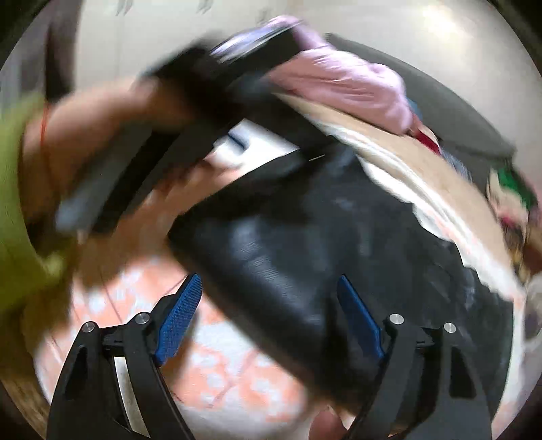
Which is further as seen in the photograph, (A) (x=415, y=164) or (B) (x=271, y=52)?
(A) (x=415, y=164)

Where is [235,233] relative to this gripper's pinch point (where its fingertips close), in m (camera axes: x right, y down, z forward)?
(-0.025, -0.029, 0.011)

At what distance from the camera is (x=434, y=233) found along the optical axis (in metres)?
0.285

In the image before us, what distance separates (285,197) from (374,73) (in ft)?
3.029

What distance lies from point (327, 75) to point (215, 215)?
0.862m

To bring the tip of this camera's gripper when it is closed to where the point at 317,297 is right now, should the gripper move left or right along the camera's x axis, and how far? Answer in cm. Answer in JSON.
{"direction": "right", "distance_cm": 2.9}

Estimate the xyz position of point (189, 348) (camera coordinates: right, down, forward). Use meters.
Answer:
(-0.052, 0.082, 0.110)

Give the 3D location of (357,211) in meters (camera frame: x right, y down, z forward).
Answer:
(0.085, -0.010, 0.188)

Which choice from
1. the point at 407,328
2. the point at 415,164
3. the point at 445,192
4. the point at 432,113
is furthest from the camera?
the point at 432,113

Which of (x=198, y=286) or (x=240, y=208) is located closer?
(x=198, y=286)

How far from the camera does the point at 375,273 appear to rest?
148 millimetres

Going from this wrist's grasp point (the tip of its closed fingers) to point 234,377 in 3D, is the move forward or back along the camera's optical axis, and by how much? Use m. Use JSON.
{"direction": "back", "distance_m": 0.026}

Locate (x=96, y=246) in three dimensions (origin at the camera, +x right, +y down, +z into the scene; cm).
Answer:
(-15.0, 2.1, 13.3)

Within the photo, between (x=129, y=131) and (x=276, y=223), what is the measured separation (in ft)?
0.388

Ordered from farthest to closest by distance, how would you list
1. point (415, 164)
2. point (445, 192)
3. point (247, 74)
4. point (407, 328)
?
point (415, 164) → point (445, 192) → point (247, 74) → point (407, 328)

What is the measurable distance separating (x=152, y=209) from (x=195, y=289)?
110 millimetres

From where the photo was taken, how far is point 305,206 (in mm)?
176

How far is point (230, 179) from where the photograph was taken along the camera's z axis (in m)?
0.240

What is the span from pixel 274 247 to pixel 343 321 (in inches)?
2.68

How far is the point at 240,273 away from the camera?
4.95 inches

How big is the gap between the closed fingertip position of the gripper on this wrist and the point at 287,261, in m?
0.017

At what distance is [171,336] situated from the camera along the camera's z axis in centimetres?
7.1

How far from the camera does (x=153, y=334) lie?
0.207 feet

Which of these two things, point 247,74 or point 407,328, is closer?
point 407,328

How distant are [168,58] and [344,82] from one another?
0.879m

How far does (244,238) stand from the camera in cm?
14.0

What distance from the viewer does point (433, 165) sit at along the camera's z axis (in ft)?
2.466
